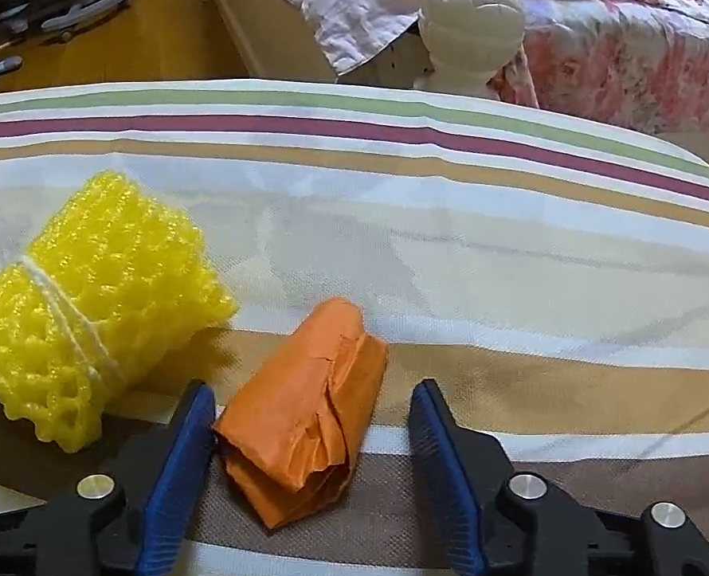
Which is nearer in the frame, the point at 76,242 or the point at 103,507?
the point at 103,507

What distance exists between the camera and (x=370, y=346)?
12.4 centimetres

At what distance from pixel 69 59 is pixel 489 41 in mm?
1698

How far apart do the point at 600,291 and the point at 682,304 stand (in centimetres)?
3.9

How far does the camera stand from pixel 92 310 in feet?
0.305

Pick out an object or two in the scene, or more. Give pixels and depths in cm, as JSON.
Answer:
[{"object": "striped bedspread", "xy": [513, 268], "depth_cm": 15.7}, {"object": "crumpled orange paper wad", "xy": [306, 412], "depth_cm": 10.6}]

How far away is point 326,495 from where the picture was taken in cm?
10.6

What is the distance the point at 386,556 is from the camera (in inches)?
4.02

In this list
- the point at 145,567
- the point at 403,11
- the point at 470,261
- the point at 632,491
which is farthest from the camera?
the point at 403,11

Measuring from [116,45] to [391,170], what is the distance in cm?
179.2

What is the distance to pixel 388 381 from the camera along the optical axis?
0.426 ft

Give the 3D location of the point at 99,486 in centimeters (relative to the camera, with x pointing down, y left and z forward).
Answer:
(3.5, 4.3, 7.1)

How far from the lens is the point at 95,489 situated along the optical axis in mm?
70

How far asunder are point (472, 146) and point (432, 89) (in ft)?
0.859

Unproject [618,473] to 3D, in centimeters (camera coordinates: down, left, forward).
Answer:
(5.2, -7.5, 11.6)

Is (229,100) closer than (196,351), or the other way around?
(196,351)

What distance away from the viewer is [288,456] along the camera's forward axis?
100 mm

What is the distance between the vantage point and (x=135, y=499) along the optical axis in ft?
0.236
